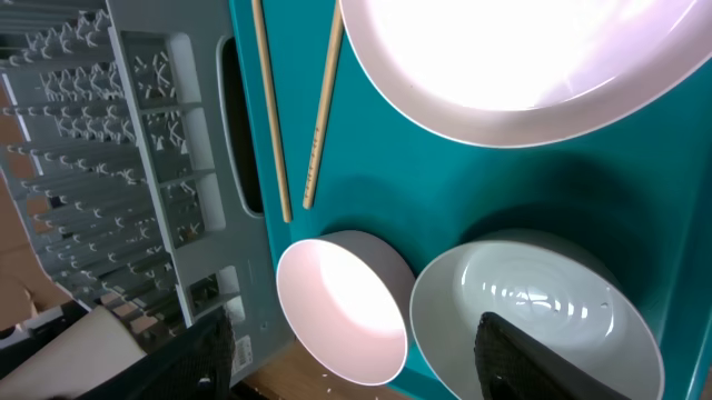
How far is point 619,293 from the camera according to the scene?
155 millimetres

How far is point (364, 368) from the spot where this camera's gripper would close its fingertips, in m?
0.207

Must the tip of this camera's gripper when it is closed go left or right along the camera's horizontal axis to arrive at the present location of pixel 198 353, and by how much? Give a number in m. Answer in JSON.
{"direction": "left", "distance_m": 0.032}

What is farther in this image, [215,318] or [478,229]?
[478,229]

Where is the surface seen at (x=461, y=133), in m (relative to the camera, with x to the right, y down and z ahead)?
(0.060, -0.036, 0.199)

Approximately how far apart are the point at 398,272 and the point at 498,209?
7.8cm

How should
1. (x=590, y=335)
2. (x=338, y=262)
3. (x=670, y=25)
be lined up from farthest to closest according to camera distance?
(x=338, y=262)
(x=590, y=335)
(x=670, y=25)

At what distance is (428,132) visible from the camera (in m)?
0.229

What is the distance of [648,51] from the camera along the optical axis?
0.506ft

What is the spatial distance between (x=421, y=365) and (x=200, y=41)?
12.00 inches

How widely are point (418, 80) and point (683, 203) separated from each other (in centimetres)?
14.3

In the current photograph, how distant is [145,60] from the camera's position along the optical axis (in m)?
0.241

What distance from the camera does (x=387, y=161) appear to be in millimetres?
253

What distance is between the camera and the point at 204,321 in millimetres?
83

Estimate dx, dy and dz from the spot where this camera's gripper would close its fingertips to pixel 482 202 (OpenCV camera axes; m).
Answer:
(0.080, -0.032, 0.127)

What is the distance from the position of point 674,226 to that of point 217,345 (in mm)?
205

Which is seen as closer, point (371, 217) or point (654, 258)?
point (654, 258)

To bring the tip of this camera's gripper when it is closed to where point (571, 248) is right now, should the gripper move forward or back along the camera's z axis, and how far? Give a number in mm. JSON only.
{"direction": "forward", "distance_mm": 96}

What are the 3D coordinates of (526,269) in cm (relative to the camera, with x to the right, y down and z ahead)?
(10.4, 4.3, 21.5)

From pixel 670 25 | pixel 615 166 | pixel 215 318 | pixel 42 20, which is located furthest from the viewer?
pixel 42 20

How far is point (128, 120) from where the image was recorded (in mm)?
404

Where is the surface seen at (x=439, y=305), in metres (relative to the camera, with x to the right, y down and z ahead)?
(0.055, 0.068, 0.229)

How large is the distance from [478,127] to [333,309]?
0.660 ft

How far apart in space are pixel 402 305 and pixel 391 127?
0.117 meters

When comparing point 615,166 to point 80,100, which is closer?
point 615,166

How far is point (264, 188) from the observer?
32.0 cm

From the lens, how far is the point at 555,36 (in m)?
0.172
